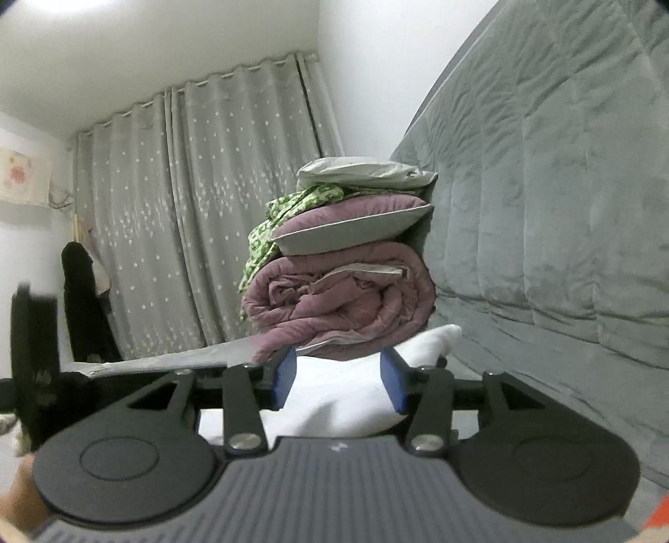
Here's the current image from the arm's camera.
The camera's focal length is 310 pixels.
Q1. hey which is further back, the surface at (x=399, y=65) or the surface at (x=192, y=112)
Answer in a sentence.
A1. Between the surface at (x=399, y=65) and the surface at (x=192, y=112), the object deeper in the scene is the surface at (x=192, y=112).

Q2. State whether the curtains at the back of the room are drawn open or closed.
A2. The curtains are closed.

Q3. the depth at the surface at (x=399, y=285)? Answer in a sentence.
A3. By my estimate, the surface at (x=399, y=285) is 0.83 m from the camera.

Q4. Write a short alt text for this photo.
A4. A robot gripper faces a bed with a stack of bedding on it, in a room with grey patterned curtains.

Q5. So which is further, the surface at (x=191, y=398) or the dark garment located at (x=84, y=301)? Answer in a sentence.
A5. Comparing the dark garment located at (x=84, y=301) and the surface at (x=191, y=398), the more distant object is the dark garment located at (x=84, y=301).

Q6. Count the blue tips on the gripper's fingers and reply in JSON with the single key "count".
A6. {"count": 2}

